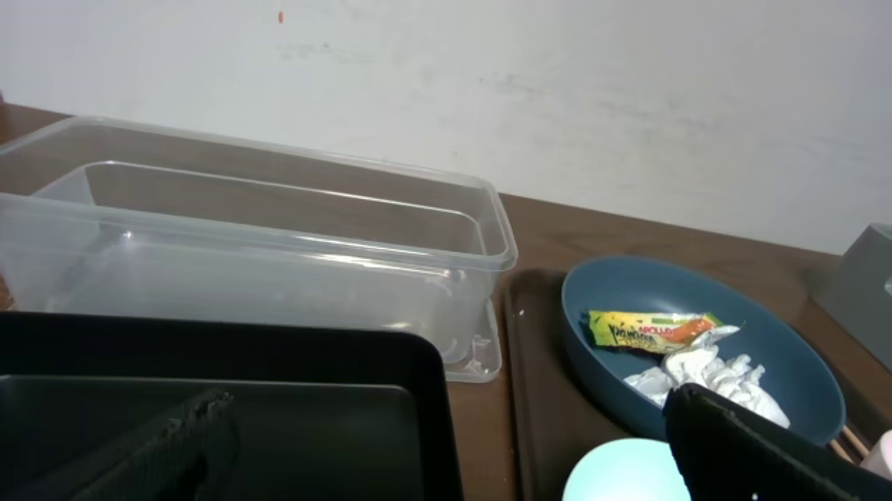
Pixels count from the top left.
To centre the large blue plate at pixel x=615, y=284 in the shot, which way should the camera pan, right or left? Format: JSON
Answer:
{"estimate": "right"}
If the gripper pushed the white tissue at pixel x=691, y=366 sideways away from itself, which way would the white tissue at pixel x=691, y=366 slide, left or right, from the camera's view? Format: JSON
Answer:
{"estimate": "right"}
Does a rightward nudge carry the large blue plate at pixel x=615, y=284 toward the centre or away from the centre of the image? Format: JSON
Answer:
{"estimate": "away from the centre"}
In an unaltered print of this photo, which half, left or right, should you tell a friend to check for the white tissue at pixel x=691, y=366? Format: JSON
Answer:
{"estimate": "right"}
